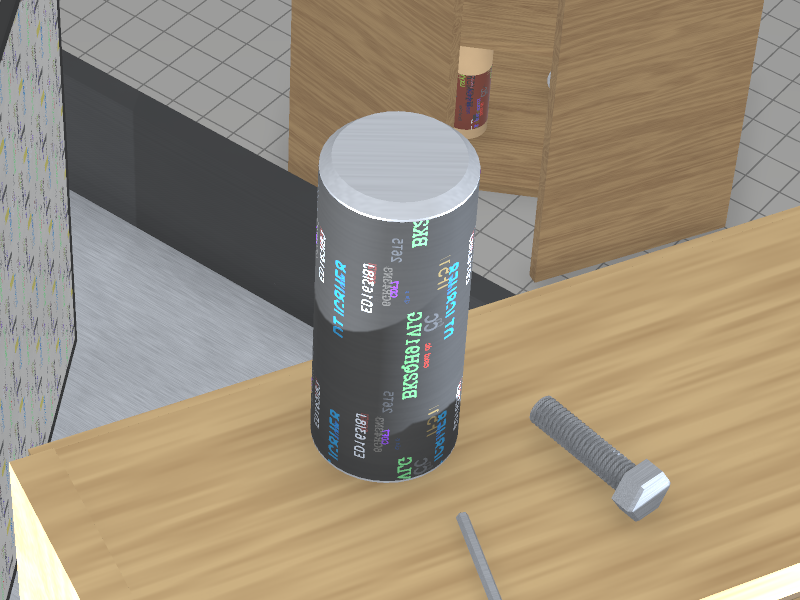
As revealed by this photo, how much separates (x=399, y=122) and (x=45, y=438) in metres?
0.845

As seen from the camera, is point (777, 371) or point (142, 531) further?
point (777, 371)

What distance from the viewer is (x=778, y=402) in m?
1.016

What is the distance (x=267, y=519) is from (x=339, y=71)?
2.209 metres

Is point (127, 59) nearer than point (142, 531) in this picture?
No

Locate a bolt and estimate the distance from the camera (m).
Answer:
[603,459], 0.974 m

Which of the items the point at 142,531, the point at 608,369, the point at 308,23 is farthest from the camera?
the point at 308,23

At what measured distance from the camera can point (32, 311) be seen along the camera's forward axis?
5.328 feet

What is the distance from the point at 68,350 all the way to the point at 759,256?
30.87 inches

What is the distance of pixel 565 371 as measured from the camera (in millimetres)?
1023

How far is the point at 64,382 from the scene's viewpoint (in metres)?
1.771

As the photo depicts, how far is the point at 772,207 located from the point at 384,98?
531 millimetres

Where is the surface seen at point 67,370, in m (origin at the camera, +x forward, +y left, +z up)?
(1.779, 0.214, -0.045)

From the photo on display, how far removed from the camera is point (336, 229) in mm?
901

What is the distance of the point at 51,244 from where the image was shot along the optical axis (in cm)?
166.6

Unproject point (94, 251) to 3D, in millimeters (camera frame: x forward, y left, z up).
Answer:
(2044, 226, 36)

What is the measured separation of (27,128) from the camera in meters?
1.548

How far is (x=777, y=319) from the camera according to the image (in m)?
1.048
